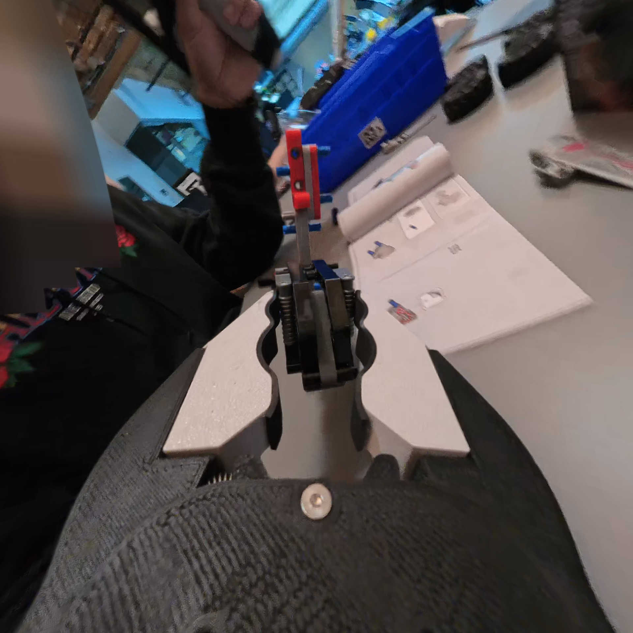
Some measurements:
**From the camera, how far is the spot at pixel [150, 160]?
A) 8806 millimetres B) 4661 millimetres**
B)

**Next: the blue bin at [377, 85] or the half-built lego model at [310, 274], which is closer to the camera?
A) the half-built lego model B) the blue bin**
A)

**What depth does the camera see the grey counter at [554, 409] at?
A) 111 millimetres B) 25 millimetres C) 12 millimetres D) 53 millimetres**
A)

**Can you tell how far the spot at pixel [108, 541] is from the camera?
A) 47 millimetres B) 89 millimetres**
A)

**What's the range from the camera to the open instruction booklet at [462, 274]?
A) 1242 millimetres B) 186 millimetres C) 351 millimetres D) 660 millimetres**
B)

